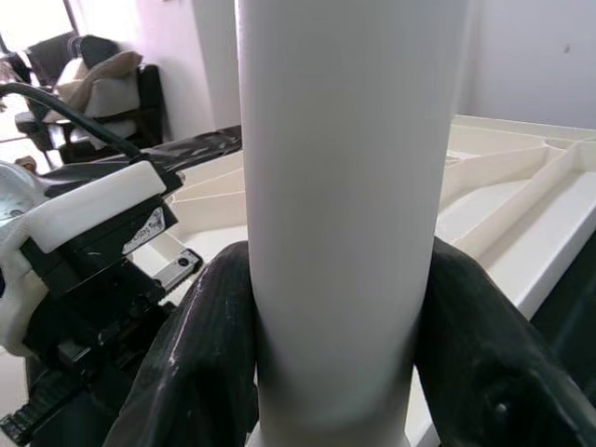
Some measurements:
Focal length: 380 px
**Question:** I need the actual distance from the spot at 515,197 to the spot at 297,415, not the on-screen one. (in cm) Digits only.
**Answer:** 23.9

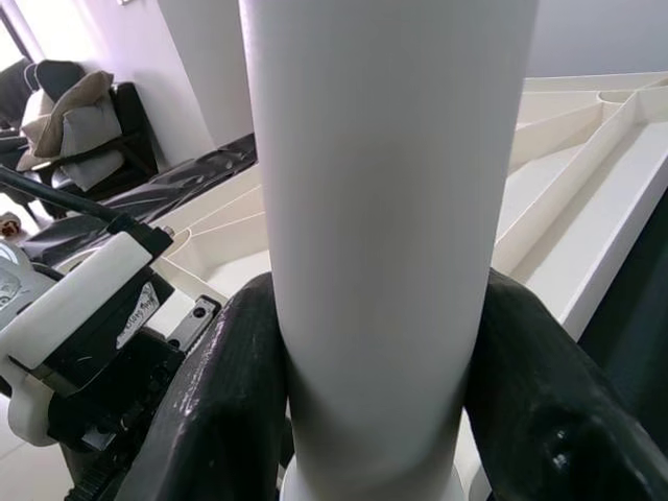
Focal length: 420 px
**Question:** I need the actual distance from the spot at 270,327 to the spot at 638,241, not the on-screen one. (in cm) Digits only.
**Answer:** 24.0

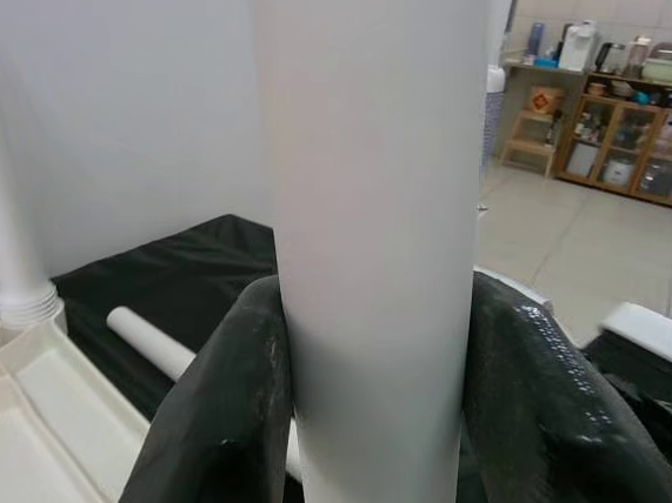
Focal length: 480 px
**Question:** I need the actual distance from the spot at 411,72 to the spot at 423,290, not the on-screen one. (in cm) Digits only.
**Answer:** 3.0

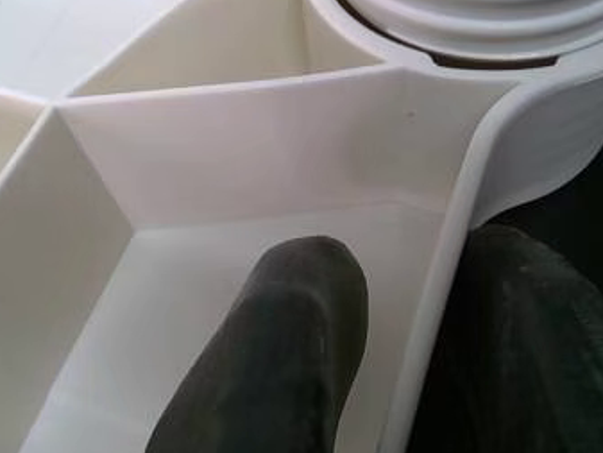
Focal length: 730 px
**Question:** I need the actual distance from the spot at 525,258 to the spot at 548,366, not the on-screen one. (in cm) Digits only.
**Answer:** 1.8

